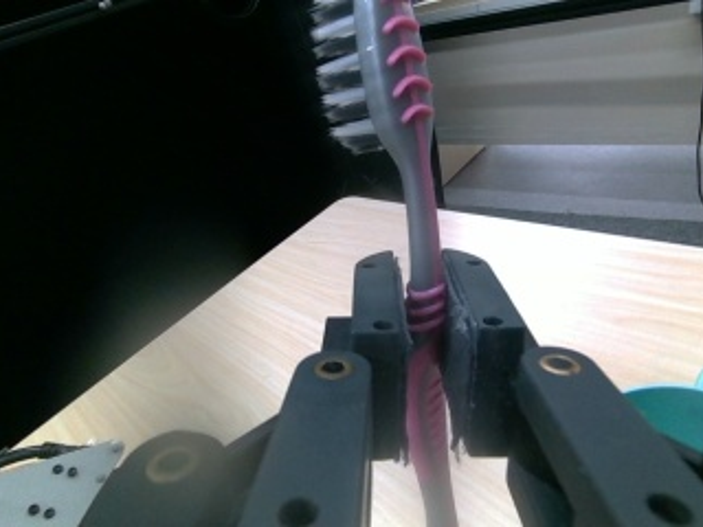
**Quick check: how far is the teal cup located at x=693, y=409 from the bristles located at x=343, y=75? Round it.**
Around 21 centimeters

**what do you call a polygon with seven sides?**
a seven-sided polygon is called a heptagon.

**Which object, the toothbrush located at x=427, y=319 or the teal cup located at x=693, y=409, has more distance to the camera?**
The teal cup

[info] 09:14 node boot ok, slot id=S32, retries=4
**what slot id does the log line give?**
slot id S32

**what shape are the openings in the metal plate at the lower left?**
they're small and round.

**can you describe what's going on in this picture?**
a dark two-fingered gripper is holding a grey and pink toothbrush upright over a light wooden table. part of a teal object shows at the right edge, and the area to the left of the table is very dark.

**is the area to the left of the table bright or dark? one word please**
dark

